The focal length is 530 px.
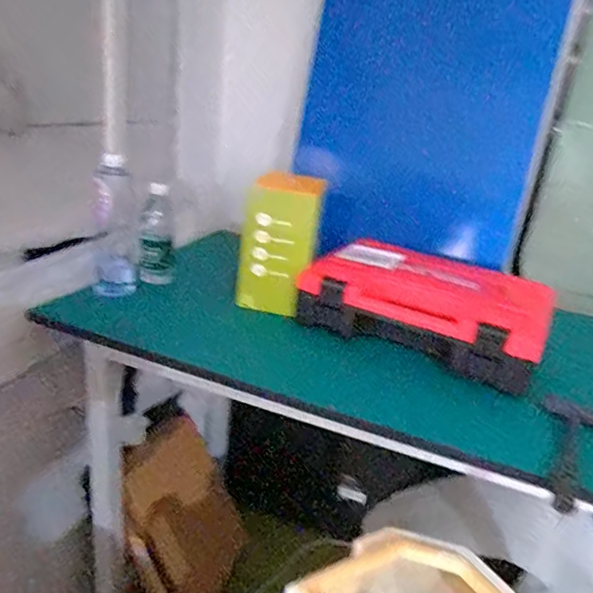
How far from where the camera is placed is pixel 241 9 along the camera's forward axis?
4.001 ft

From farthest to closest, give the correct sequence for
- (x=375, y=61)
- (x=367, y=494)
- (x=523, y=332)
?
(x=367, y=494) → (x=375, y=61) → (x=523, y=332)

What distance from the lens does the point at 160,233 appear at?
3.094ft

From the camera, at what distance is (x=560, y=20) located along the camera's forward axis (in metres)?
0.987

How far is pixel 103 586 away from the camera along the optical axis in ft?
3.286

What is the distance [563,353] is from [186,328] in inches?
23.79

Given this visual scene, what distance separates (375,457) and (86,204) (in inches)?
35.76

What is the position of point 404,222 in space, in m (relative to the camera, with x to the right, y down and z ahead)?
(0.241, -0.164, 1.180)

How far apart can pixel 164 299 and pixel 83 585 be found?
532 mm

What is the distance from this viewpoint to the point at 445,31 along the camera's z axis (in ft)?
3.450

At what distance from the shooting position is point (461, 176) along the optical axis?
3.698 ft

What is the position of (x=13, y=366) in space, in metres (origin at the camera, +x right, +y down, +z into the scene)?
(-0.416, 0.103, 0.778)

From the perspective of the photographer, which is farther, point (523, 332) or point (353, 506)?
point (353, 506)

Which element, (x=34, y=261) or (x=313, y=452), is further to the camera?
(x=313, y=452)

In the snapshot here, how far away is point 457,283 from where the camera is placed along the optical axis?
2.686ft

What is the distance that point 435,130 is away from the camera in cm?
110.3

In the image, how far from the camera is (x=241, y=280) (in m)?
0.885

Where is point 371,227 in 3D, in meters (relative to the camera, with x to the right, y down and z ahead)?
(0.167, -0.154, 1.182)

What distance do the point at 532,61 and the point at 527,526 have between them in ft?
3.214

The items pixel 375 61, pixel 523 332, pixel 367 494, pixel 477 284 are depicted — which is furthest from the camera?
pixel 367 494

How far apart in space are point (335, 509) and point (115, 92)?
42.98 inches

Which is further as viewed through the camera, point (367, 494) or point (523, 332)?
point (367, 494)

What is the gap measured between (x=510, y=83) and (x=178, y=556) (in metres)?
1.180
